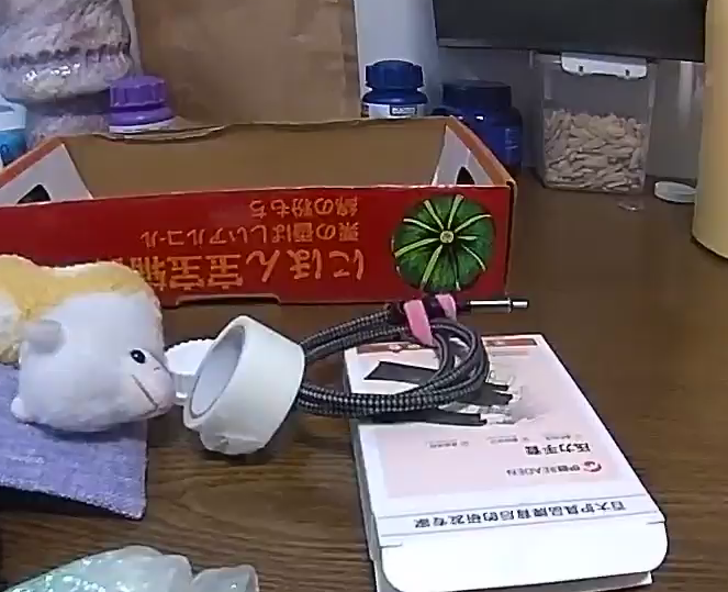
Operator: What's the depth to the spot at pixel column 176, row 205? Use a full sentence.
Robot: From where the picture was taken, the spot at pixel column 176, row 205 is about 441mm away.
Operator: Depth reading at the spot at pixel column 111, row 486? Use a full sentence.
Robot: Judging by eye, the spot at pixel column 111, row 486 is 285mm from the camera.
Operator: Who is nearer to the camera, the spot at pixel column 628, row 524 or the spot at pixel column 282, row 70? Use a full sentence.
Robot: From the camera's viewpoint, the closer of the spot at pixel column 628, row 524 and the spot at pixel column 282, row 70 is the spot at pixel column 628, row 524.
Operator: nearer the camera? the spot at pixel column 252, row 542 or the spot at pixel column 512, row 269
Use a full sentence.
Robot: Of the spot at pixel column 512, row 269 and the spot at pixel column 252, row 542, the one nearer the lens is the spot at pixel column 252, row 542.
